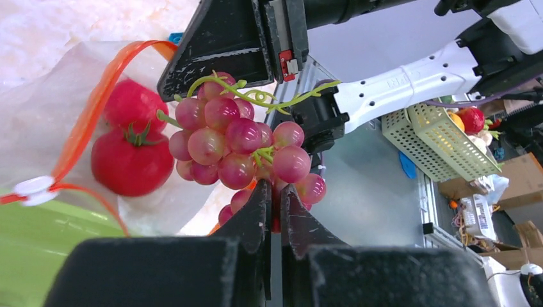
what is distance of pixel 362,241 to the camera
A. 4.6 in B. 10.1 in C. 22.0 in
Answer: C
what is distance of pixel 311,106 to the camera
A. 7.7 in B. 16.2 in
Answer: B
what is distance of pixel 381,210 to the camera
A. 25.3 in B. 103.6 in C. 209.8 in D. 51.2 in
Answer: A
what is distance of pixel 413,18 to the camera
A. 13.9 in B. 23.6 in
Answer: B
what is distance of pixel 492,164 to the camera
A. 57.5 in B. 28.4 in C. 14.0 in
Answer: B
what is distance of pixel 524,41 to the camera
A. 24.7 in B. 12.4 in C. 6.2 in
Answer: B
